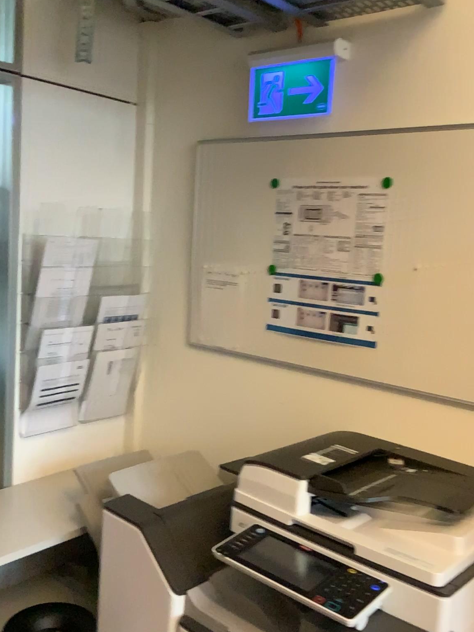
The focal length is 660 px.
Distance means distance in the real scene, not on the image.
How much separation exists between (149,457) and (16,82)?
1.42 metres

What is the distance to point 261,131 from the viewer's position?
2.17 m

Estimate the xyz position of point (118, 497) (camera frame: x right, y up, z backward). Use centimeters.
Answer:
(-33, -50, -184)

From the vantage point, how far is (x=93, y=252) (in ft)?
8.07

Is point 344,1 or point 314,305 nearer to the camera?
point 344,1

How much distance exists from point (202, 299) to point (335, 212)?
0.62m

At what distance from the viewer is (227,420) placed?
2.35 meters

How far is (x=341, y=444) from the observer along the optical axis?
1817 mm

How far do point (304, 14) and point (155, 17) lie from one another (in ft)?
2.43

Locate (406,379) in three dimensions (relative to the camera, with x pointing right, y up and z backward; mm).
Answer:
(487, -182, -1893)

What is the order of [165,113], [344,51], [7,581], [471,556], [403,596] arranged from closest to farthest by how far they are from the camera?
[403,596]
[471,556]
[344,51]
[7,581]
[165,113]

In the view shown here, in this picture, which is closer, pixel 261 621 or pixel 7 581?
pixel 261 621

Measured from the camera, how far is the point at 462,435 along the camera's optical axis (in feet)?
5.92

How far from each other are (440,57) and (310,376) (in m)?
1.00

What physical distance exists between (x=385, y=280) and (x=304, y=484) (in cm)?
65

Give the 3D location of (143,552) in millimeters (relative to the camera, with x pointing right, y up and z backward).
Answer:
(-235, -597, -1664)

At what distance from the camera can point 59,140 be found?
2312 millimetres

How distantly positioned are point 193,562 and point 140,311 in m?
1.12

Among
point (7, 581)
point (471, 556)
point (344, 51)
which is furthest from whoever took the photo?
point (7, 581)

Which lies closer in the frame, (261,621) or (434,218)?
(261,621)

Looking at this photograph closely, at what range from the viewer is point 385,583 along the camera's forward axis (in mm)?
1386

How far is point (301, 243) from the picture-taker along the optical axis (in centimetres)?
208

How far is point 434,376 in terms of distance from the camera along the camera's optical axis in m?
1.84
